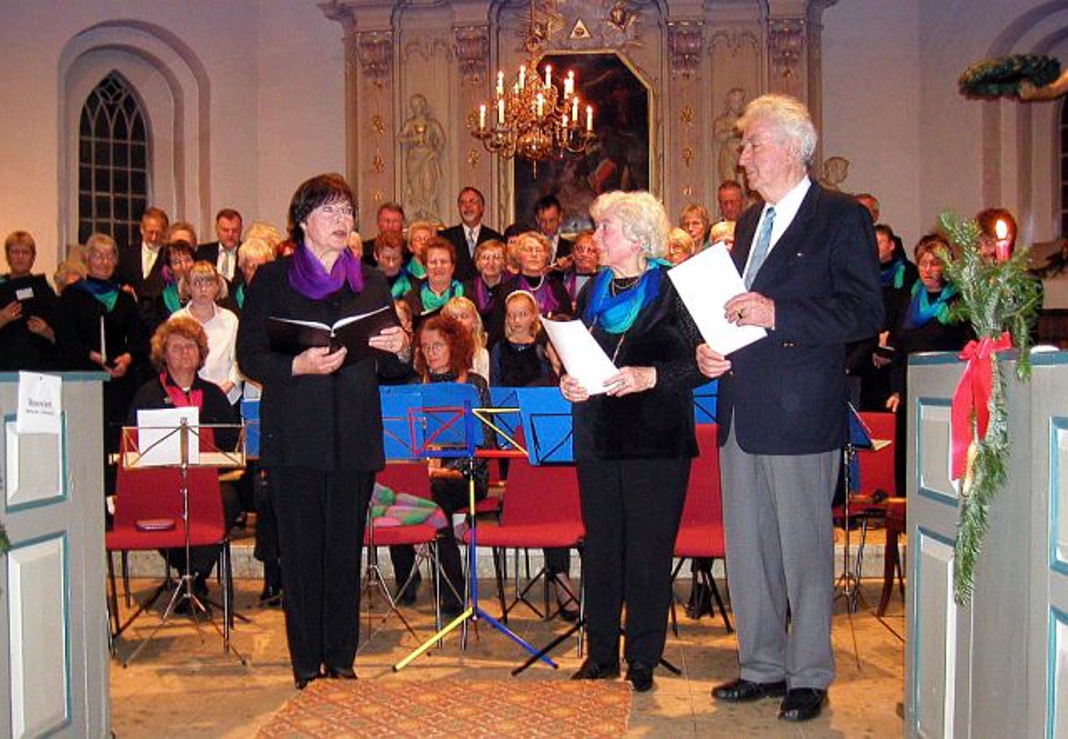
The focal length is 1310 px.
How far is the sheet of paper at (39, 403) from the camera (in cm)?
362.3
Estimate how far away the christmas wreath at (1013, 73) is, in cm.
339.8
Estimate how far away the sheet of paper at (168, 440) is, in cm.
547.3
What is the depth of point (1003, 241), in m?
3.305
